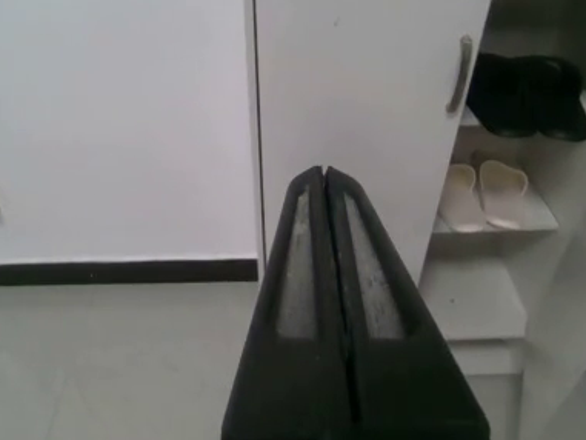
### Estimate how far pixel (x=66, y=268) lies from pixel (x=517, y=123) in the physical scene. Use millimetres. No need to be exact. Leave out the unit.
897

### How far off is pixel (x=385, y=174) from whoever took this picture? Use millimetres. No need to be exact. Leave out the unit.
610

### What's the depth to pixel (x=145, y=168)? Use millimetres. No need to be exact. Leave out the unit.
898

### Hey, which is nearer the camera, pixel (x=517, y=123) or pixel (x=113, y=342)?
pixel (x=517, y=123)

### I'd like the distance from the camera to pixel (x=131, y=288). Use millimetres. No need to be exact. Leave out the unit.
1087

### What is the direct line distance between pixel (x=131, y=288) and pixel (x=385, y=174)? Use millimetres. No need to be exact. Leave out the unit.
693

### Could you work out the distance between pixel (x=113, y=342) and pixel (x=145, y=168)? Use millimetres. No need to be exact. Leave out the unit.
364

